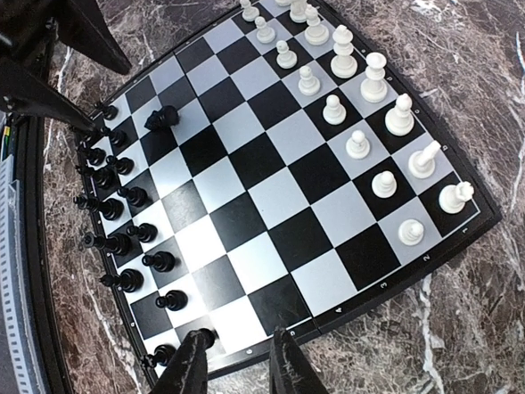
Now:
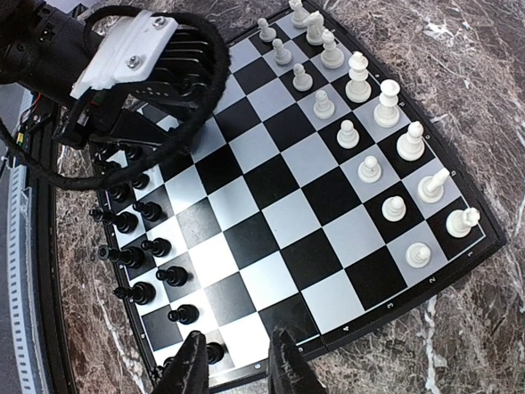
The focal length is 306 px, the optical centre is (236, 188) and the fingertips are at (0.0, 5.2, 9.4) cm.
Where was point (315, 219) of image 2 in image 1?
[303, 198]
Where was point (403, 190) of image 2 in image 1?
[393, 165]
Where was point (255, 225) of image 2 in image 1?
[242, 206]
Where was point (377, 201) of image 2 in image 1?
[366, 177]
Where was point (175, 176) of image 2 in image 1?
[160, 160]
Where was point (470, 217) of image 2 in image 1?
[463, 192]
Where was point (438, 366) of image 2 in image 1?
[436, 347]
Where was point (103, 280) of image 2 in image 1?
[92, 269]
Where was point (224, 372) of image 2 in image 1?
[215, 358]
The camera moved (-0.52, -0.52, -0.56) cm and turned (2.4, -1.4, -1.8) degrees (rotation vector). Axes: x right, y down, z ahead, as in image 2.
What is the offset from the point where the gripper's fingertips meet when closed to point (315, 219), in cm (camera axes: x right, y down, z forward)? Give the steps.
In image 1: (303, 198)
Lens distortion: small
Corrected for the turn = (303, 198) rotated by (-2.4, 1.4, 1.8) degrees = (310, 213)
Disparity in y = 213 − 219 = -6 px, too small to triangulate
Depth ≈ 20.0 cm
Right of the camera ≈ 5.3 cm
Down from the camera ≈ 2.1 cm
From the fingertips = (right, down, depth) − fingertips = (5.3, 2.1, 20.0) − (0.0, 5.2, 9.4) = (5.3, -3.1, 10.6) cm
If I closed now, would that point be between the fingertips? no
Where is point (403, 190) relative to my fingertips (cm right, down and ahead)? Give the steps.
In image 1: (393, 165)
Lens distortion: too large to triangulate
Depth ≈ 18.3 cm
Right of the camera ≈ 11.1 cm
Down from the camera ≈ 0.1 cm
From the fingertips = (right, down, depth) − fingertips = (11.1, 0.1, 18.3) − (0.0, 5.2, 9.4) = (11.1, -5.1, 8.9) cm
If I closed now, would that point be between the fingertips? no
